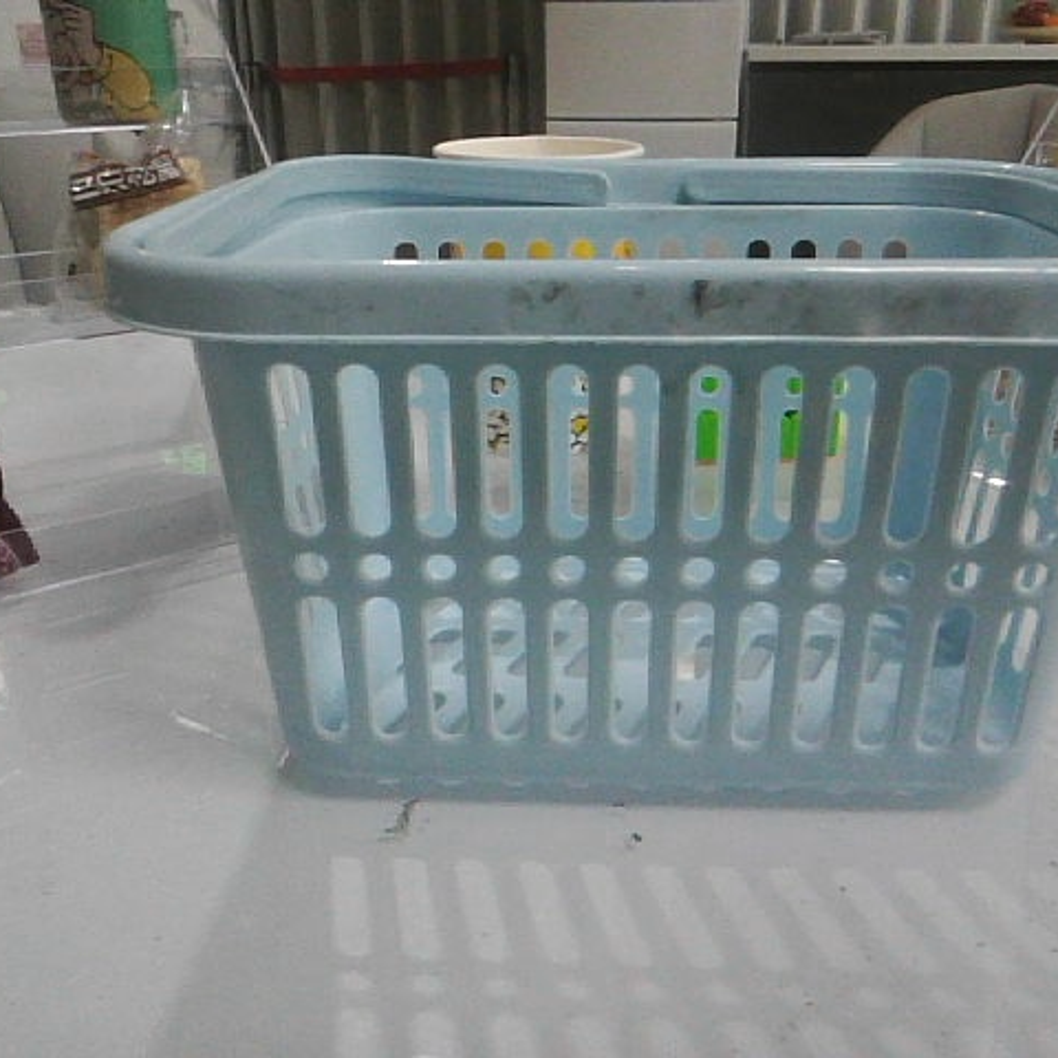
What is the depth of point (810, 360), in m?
0.285
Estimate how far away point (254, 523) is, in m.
0.322
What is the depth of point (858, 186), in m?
0.459
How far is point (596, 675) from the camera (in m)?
0.335
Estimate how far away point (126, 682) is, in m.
0.430
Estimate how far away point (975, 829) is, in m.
0.349
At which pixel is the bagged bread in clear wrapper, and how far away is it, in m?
(109, 190), 0.544 m
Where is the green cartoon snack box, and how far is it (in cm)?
(111, 62), 58.6 cm
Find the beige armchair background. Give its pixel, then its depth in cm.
(1015, 124), 163.0 cm
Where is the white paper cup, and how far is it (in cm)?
(552, 146), 67.8 cm
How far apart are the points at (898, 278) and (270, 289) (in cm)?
15.1
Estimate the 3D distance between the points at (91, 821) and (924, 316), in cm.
29.8
